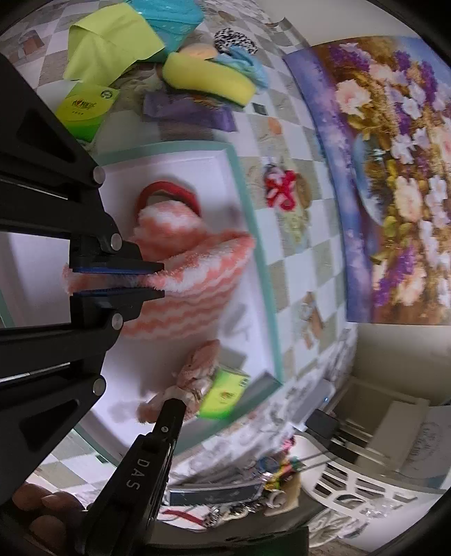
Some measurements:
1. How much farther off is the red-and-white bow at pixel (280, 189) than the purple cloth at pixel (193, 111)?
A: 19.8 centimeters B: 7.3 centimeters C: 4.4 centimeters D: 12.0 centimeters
B
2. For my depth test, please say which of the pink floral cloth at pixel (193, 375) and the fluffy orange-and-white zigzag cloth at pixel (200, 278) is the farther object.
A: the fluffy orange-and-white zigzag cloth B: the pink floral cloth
B
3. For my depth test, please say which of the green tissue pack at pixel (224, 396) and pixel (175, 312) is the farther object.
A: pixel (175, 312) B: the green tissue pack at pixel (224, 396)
B
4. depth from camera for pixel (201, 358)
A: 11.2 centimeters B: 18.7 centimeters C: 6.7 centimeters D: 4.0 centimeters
B
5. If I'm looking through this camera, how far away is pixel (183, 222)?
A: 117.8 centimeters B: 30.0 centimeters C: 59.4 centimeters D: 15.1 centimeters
D
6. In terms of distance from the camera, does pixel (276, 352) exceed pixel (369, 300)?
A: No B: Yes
A
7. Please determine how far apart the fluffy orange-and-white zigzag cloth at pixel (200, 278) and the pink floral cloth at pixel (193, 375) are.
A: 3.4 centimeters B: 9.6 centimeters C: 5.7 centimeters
B
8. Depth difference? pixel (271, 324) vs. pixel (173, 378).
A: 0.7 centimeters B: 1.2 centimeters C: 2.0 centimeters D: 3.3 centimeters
D
